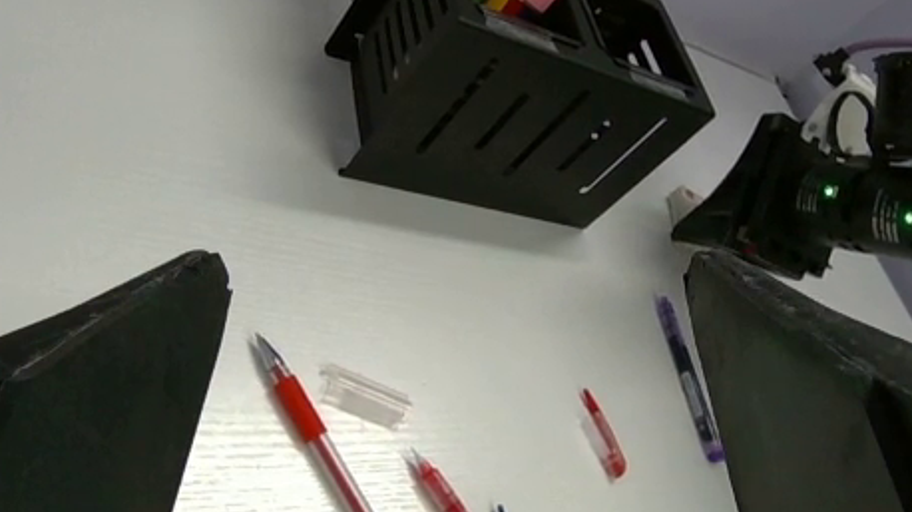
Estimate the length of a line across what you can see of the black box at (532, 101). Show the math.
True size ≈ 21.5 cm
Edges: (347, 14), (660, 162)
Apparent size = √((660 - 347)² + (162 - 14)²) = 346 px
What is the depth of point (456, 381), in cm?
40.1
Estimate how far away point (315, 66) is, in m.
0.487
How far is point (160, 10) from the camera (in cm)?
44.0
